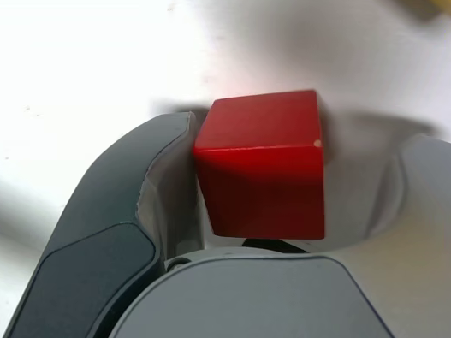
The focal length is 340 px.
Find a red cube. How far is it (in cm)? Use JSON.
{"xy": [263, 164], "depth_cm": 10.3}
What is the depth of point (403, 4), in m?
0.10
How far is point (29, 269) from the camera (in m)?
0.26
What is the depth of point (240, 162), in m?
0.10
